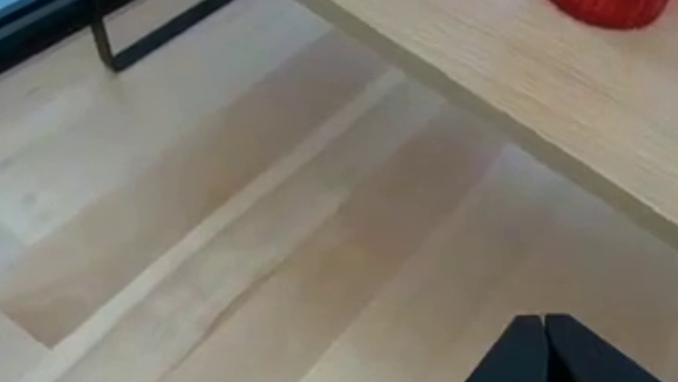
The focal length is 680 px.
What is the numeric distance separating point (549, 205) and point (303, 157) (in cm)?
14.6

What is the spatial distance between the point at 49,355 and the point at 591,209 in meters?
0.291

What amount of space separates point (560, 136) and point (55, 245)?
0.253m

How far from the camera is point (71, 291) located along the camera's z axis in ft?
1.129

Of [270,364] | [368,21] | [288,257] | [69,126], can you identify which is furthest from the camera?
[69,126]

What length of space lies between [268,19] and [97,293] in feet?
0.678

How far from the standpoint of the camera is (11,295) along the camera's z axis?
342 mm

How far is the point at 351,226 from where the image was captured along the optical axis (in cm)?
37.3

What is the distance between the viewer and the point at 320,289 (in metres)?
0.351

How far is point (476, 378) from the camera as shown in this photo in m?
0.078

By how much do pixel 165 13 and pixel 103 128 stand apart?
0.313 feet

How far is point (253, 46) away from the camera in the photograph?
0.444 m

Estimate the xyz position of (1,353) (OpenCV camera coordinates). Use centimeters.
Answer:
(-14.4, 7.2, 32.5)

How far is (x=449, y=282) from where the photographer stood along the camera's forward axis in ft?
1.168

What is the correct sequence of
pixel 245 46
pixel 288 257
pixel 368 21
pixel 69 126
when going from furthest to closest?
pixel 245 46
pixel 69 126
pixel 288 257
pixel 368 21

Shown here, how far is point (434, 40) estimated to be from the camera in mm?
247

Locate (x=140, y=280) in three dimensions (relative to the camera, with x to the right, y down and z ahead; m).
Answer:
(-0.093, 0.044, 0.349)

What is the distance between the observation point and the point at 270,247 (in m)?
0.364

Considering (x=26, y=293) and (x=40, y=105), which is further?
(x=40, y=105)

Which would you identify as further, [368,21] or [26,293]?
[26,293]

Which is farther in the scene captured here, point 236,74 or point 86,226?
point 236,74

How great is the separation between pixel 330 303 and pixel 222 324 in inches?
2.06

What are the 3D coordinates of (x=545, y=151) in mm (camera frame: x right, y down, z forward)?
(72, -14, 227)
